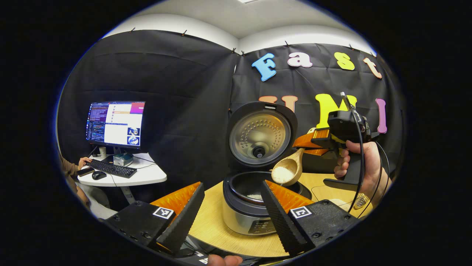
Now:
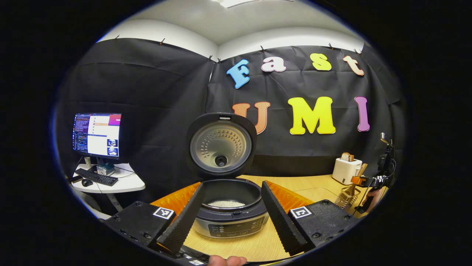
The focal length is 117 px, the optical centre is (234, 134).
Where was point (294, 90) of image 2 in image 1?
[321, 86]
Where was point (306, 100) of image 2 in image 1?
[333, 97]
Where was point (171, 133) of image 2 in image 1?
[195, 123]
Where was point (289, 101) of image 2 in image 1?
[316, 97]
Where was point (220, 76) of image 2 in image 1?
[245, 68]
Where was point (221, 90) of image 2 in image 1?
[247, 82]
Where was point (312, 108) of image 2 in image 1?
[338, 106]
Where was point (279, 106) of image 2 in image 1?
[306, 101]
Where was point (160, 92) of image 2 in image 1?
[184, 81]
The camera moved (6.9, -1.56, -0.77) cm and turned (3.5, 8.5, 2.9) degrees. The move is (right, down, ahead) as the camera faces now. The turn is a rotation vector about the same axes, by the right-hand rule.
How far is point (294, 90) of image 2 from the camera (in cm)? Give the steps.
Same point in image 1: (321, 86)
Lens distortion: too large to triangulate
Estimated depth ≈ 69.9 cm
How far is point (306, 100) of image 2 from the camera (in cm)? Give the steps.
Same point in image 1: (333, 97)
Lens distortion: too large to triangulate
Estimated depth ≈ 64.9 cm
